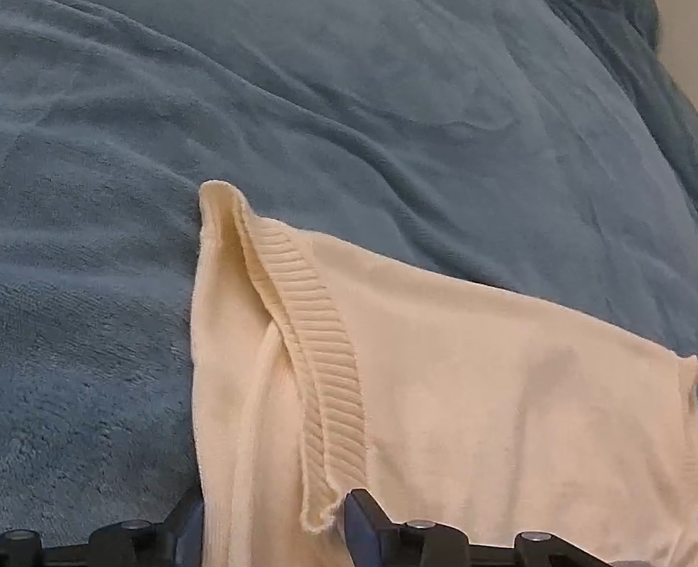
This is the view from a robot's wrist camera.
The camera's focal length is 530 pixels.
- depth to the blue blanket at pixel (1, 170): 16.4 cm
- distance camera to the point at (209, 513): 13.5 cm
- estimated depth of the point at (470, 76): 47.8 cm
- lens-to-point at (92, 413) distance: 13.1 cm
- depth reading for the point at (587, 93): 60.8 cm
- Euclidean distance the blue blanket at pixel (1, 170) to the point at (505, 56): 54.4 cm
